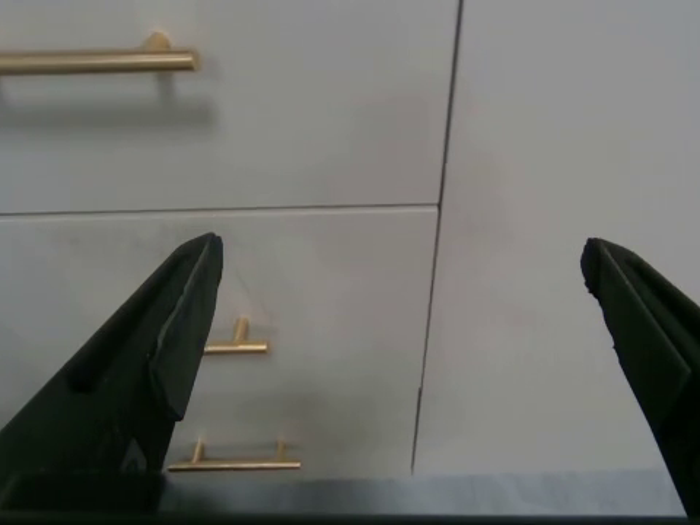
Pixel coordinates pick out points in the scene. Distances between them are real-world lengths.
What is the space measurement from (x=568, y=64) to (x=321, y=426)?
421 millimetres

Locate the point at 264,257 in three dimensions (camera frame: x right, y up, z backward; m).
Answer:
(-0.059, 0.003, -0.337)

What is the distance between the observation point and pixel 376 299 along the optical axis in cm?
37.4

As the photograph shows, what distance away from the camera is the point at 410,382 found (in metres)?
0.464

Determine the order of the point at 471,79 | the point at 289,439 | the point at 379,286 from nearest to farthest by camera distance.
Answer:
the point at 471,79, the point at 379,286, the point at 289,439

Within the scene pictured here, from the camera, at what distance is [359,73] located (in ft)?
0.809

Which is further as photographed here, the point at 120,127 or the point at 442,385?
the point at 442,385

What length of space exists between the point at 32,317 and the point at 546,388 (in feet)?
1.539

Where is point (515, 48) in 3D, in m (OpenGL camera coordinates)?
(0.085, 0.109, -0.238)

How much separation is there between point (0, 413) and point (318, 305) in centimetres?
35.6

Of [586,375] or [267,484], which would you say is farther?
[267,484]

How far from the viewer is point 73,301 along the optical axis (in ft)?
1.192

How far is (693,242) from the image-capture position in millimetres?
341

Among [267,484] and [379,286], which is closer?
[379,286]

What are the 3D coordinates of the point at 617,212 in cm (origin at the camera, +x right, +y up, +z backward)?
(18.4, 3.5, -31.8)

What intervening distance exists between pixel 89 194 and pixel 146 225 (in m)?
0.036

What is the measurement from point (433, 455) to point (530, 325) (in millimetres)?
272

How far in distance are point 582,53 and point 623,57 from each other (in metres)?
0.023

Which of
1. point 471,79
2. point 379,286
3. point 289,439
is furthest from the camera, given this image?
point 289,439

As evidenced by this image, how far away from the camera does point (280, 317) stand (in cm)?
38.3

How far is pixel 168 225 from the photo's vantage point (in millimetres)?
313

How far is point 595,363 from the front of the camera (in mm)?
453

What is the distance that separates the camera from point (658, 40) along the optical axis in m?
0.235
